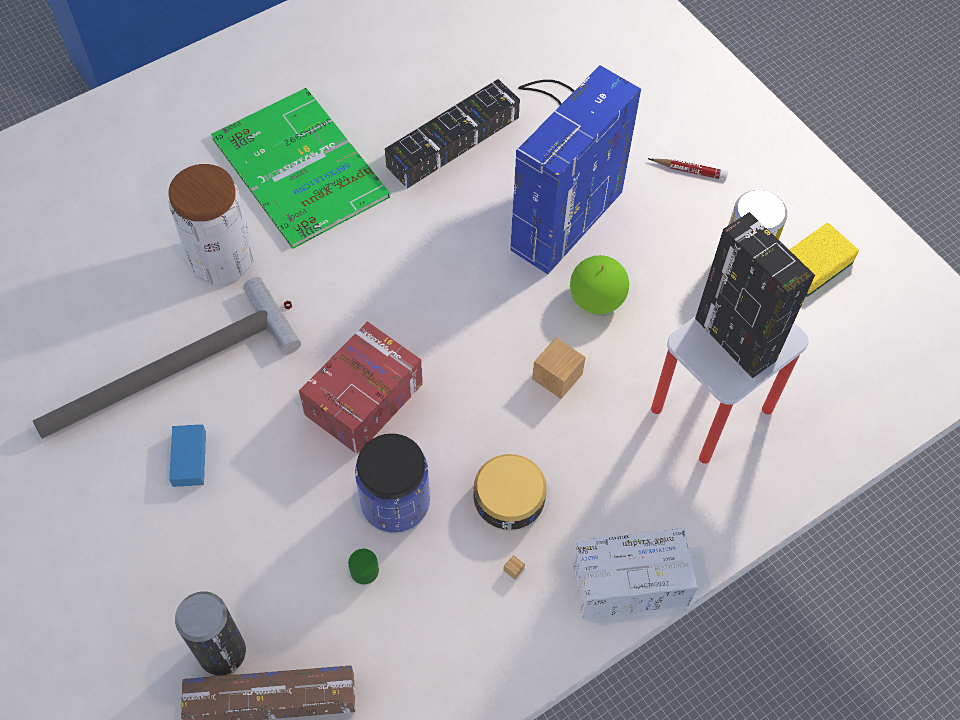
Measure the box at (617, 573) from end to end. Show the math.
True span ≈ 12.9 cm
Opposite edges: (576, 579), (692, 565)
Apparent span = √((692 − 576)² + (579 − 565)²) = 117 px
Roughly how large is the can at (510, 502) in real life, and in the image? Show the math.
True span ≈ 8.9 cm
Opposite edges: (510, 454), (510, 529)
Apparent span = 529 − 454 = 75 px
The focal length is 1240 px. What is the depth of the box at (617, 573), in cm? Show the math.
Distance from the camera = focal length × true span ÷ apparent span = 1240 × 12.9 ÷ 117 = 136.7 cm
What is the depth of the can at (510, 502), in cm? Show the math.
Distance from the camera = focal length × true span ÷ apparent span = 1240 × 8.9 ÷ 75 = 147.1 cm
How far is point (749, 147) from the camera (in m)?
1.73
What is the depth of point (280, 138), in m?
1.72
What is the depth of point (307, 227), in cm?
164.4
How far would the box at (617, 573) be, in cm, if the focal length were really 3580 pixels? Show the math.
Distance from the camera = focal length × true span ÷ apparent span = 3580 × 12.9 ÷ 117 = 394.7 cm
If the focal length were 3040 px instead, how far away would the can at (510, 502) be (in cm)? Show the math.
Distance from the camera = focal length × true span ÷ apparent span = 3040 × 8.9 ÷ 75 = 360.7 cm
